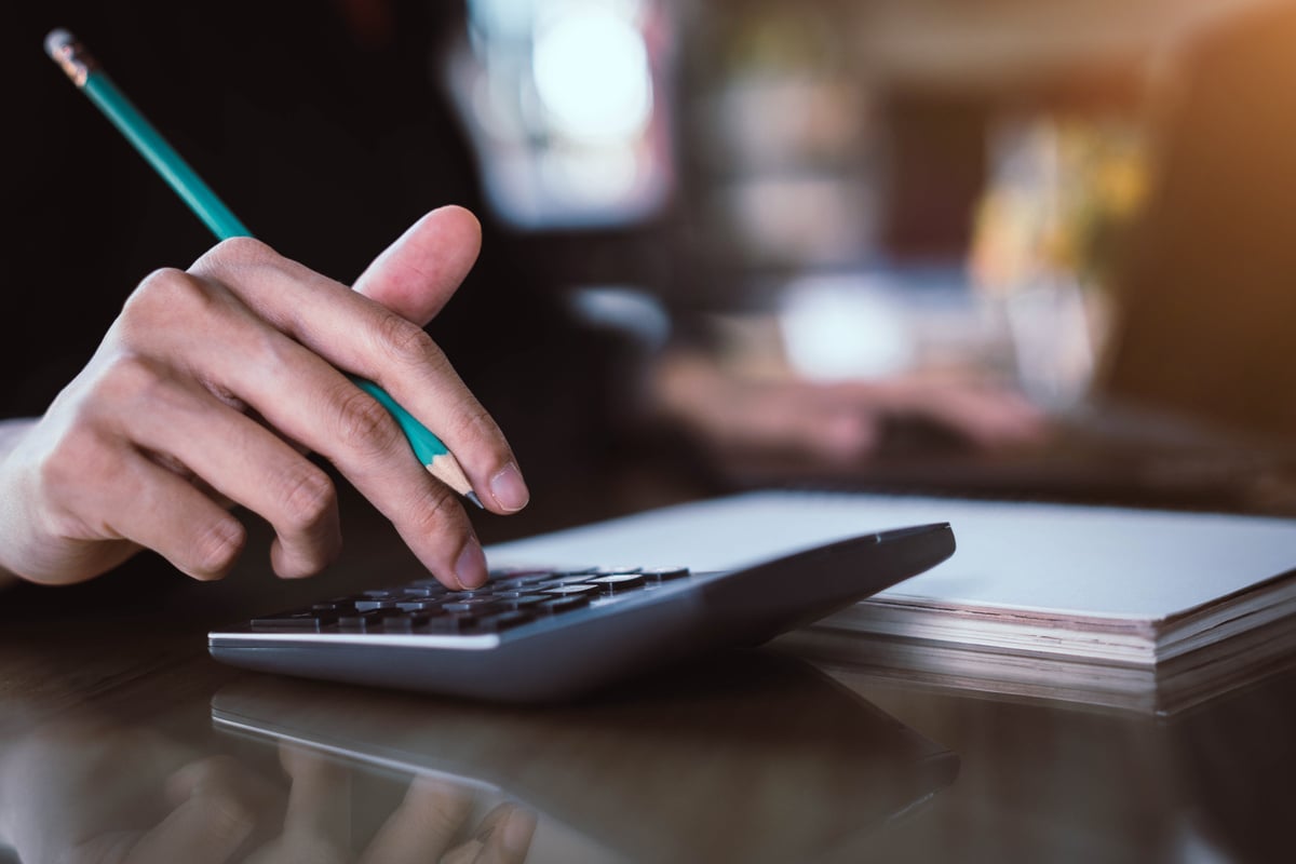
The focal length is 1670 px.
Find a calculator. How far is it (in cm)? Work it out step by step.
Location: (566, 622)
Endpoints: (219, 658), (950, 554)
Size in the image = sqrt((950 - 219)**2 + (658 - 554)**2) = 738 px
Actual size ~ 15.0 cm
Distance from the camera = focal length * actual size / size in the image = 1670 * 15.0 / 738 = 33.9 cm
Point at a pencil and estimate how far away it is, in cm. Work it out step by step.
Location: (220, 223)
Endpoints: (50, 32), (481, 502)
Size in the image = sqrt((481 - 50)**2 + (502 - 32)**2) = 638 px
Actual size ~ 16.8 cm
Distance from the camera = focal length * actual size / size in the image = 1670 * 16.8 / 638 = 44.0 cm
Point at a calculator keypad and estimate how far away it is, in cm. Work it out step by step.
Location: (472, 605)
Endpoints: (254, 629), (689, 574)
Size in the image = sqrt((689 - 254)**2 + (629 - 574)**2) = 438 px
Actual size ~ 9.5 cm
Distance from the camera = focal length * actual size / size in the image = 1670 * 9.5 / 438 = 36.2 cm
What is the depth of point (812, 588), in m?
0.341
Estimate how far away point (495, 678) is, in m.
0.332
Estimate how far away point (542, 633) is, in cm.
32.6
